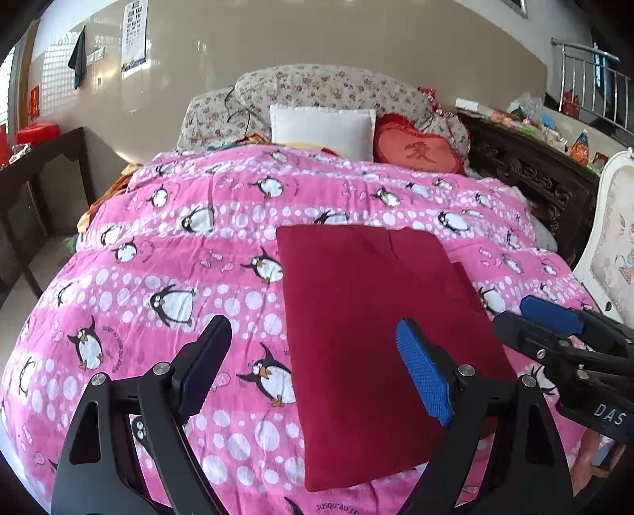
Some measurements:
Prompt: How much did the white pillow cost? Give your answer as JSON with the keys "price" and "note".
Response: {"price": null, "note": "The photo can't show what the pillow cost."}

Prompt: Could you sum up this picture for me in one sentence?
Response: A bed with a patterned cover has a folded cloth on top and cushions at its head, while black gripper arms reach in from the bottom of the view.

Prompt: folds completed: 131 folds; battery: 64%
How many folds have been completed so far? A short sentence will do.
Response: So far, 131 folds have been completed.

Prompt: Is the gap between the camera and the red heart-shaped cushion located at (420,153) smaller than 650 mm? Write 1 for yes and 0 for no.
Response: 0

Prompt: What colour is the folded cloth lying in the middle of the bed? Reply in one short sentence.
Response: The folded cloth is dark red.

